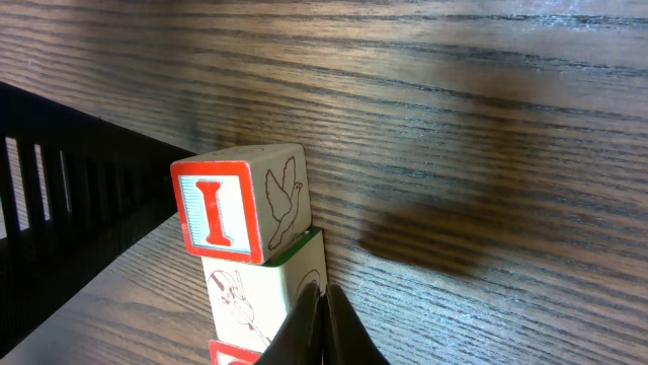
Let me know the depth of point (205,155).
10.3 cm
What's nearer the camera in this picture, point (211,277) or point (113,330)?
Point (211,277)
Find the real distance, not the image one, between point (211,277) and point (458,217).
7.7 cm
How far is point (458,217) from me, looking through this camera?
9.5 cm
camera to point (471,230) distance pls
9.5 cm
